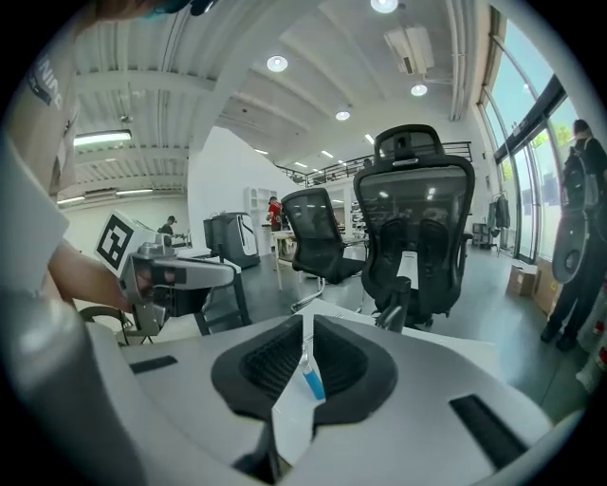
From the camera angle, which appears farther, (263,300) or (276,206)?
(276,206)

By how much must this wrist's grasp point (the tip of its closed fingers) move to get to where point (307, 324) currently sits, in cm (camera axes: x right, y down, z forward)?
(1.0, 19.1, 30.5)

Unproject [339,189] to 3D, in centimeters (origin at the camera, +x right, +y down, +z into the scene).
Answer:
(139.6, -242.5, 585.4)

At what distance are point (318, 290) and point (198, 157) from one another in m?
3.44

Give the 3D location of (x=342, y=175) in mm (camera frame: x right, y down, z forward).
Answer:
(1585, -3090, 5802)

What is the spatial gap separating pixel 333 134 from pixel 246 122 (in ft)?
12.39

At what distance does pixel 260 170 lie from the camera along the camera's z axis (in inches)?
152.14

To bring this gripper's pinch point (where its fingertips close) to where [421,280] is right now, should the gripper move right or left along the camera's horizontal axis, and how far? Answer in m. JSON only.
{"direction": "right", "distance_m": 0.481}

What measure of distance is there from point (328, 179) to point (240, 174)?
13.551 ft

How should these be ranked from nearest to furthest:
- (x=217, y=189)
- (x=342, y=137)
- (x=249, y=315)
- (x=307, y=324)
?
(x=307, y=324) → (x=249, y=315) → (x=217, y=189) → (x=342, y=137)

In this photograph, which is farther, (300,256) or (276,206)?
(276,206)

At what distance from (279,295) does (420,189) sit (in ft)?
5.16

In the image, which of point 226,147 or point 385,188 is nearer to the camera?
point 385,188

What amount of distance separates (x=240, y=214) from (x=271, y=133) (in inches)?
225.29

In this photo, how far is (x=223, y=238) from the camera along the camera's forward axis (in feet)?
7.52

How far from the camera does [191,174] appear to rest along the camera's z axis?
2.20 m

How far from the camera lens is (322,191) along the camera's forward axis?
74.0cm

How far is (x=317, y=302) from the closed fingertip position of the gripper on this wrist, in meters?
0.46

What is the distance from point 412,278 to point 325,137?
691.6 centimetres

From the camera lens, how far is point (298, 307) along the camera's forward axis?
50.26 inches

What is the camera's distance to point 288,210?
3.421 ft

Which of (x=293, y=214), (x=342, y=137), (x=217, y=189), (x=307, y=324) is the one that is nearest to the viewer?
(x=307, y=324)

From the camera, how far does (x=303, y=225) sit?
1.03m

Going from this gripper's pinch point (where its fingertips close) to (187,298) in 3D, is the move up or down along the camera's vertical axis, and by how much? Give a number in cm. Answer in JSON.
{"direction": "down", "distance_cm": 2.4}

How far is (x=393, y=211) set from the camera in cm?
57.2

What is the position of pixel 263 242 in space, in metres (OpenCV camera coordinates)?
(-1.203, -0.081, 3.846)

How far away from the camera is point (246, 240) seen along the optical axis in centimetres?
253.3
